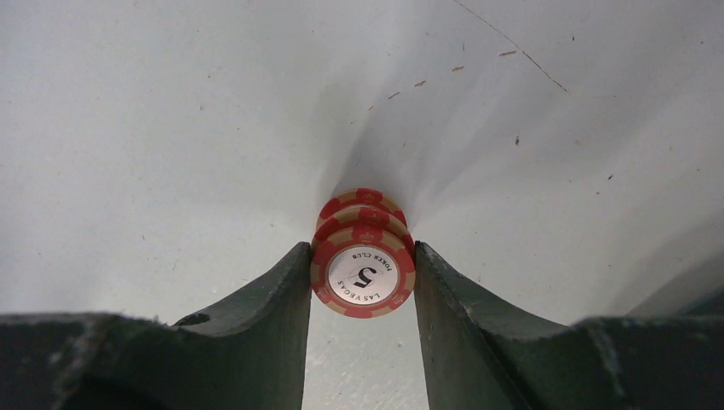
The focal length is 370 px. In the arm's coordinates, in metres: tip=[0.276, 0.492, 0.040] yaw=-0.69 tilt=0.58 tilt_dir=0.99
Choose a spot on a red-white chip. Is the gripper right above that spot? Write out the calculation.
Red-white chip: at (363, 265)
Where the gripper would land: (363, 248)
Gap right in the picture ≈ 0.001 m
Gap up in the picture ≈ 0.002 m
Picture right, in the arm's axes = (cos(yaw), sin(yaw)) = (cos(-0.69), sin(-0.69)) = (0.771, -0.637)
Picture up, in the arm's axes = (-sin(yaw), cos(yaw)) = (0.637, 0.771)
Move = gap right × picture right + gap up × picture up = 0.001 × (0.771, -0.637) + 0.002 × (0.637, 0.771) = (0.002, 0.001) m
Goal = tip + move = (0.276, 0.492) + (0.002, 0.001) = (0.278, 0.493) m
Length of the move = √(0.002² + 0.001²) = 0.002 m
Lined up (within 0.02 m)? 0.002 < 0.02, so yes
